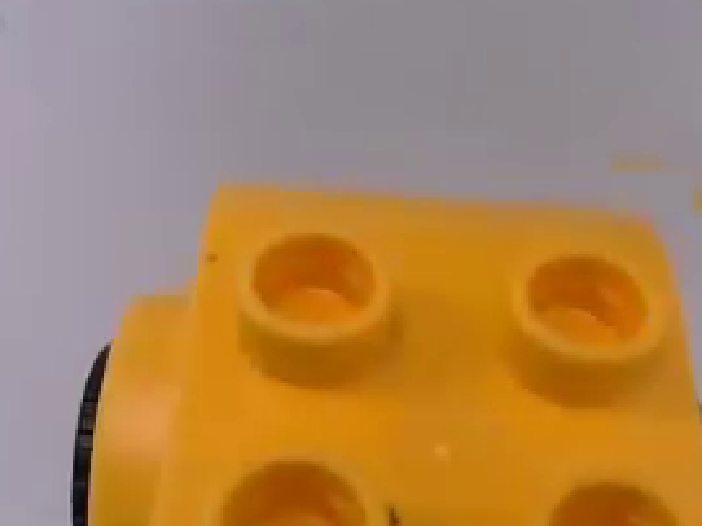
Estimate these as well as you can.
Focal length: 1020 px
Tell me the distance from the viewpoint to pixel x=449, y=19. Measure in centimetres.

18.6 centimetres

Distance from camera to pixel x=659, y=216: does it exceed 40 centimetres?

Nope

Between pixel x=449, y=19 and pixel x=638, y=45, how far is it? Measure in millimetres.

34 millimetres

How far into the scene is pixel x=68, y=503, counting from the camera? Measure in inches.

4.7 inches

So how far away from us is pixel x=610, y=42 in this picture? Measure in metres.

0.184 metres

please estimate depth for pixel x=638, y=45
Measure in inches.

7.2 inches

